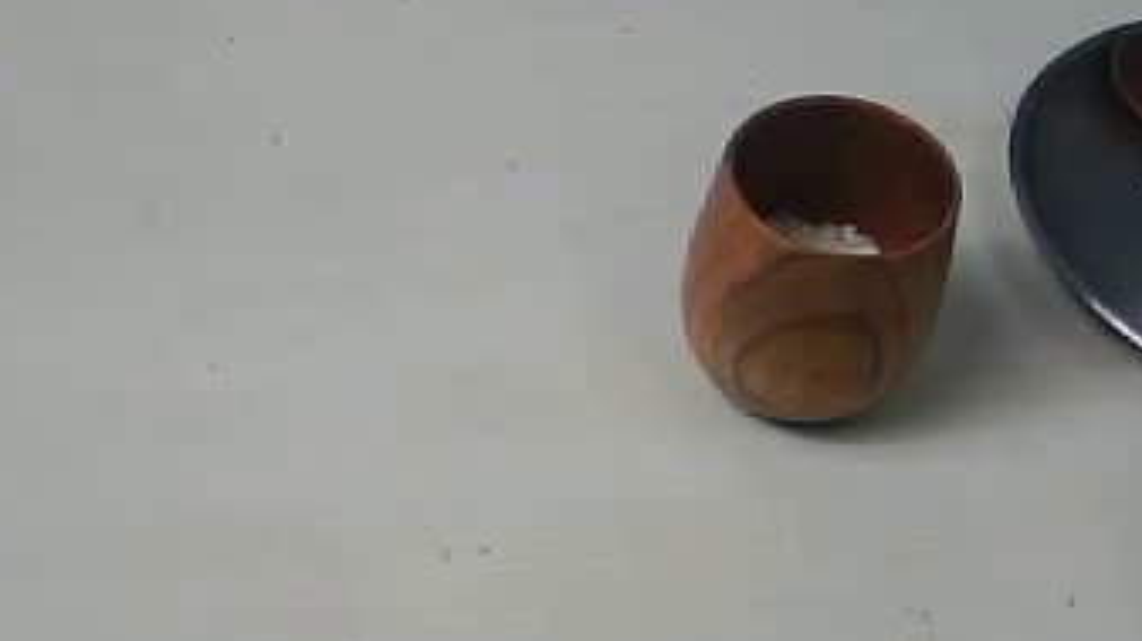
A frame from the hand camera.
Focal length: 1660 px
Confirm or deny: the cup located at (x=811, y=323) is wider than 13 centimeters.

No

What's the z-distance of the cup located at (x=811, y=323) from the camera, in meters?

0.456 meters

